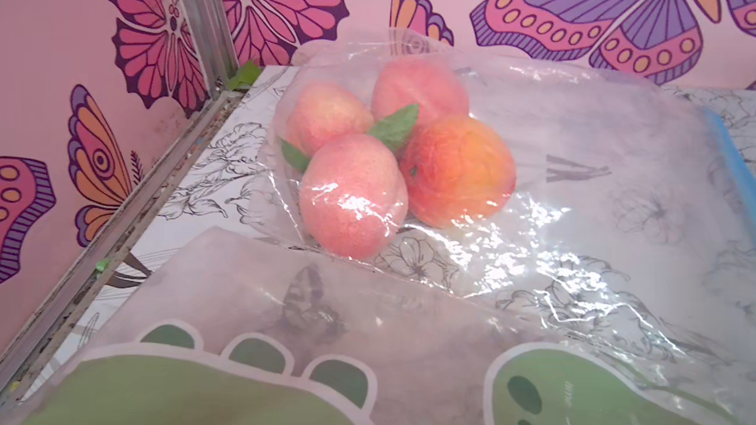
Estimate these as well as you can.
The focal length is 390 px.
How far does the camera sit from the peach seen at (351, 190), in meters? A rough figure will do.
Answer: Estimated at 0.22 meters.
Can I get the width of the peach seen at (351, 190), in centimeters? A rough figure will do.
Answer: 6 centimeters or so.
